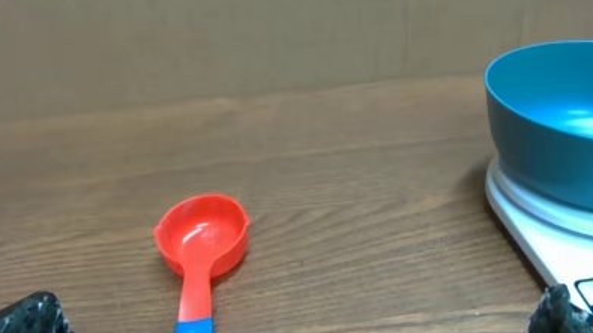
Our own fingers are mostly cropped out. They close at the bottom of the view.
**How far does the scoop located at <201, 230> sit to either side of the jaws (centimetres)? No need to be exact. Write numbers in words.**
Eight centimetres left.

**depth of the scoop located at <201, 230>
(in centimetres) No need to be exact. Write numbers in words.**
Thirty-seven centimetres.

